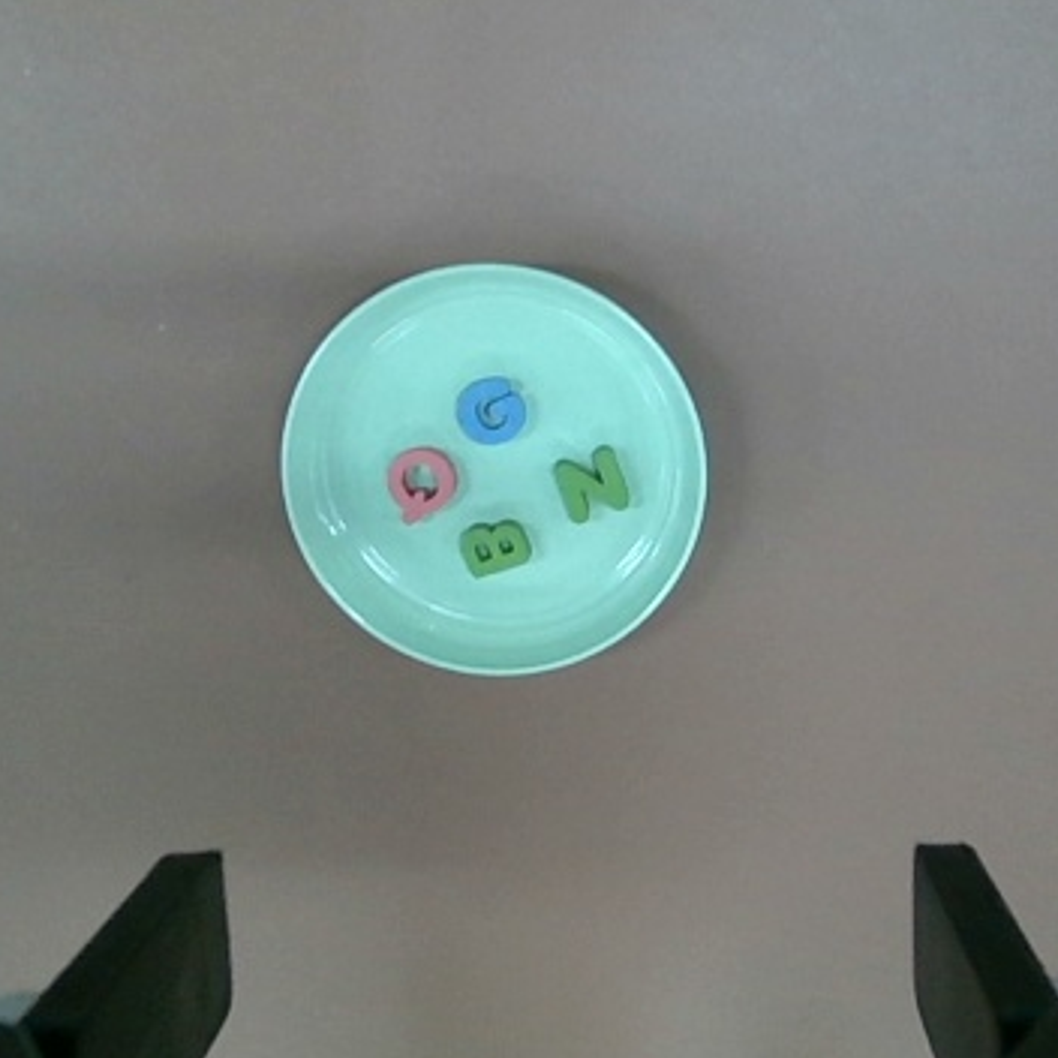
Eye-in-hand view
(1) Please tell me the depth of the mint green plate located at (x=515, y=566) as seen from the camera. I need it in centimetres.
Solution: 57.5
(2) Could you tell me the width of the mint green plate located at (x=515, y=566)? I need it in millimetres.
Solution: 197
